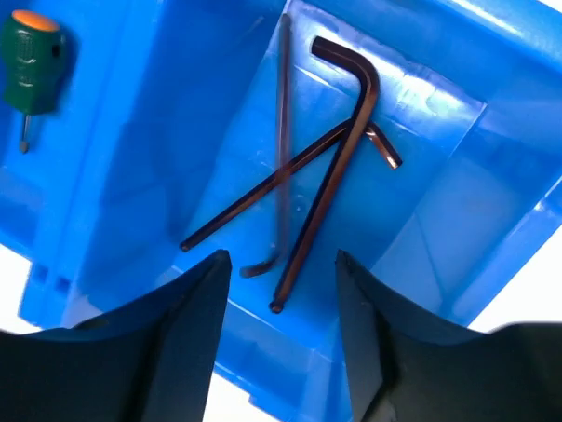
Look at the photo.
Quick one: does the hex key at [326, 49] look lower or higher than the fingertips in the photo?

higher

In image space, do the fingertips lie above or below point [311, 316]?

above

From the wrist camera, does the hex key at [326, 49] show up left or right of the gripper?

right

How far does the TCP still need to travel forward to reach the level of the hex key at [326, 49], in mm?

119 mm

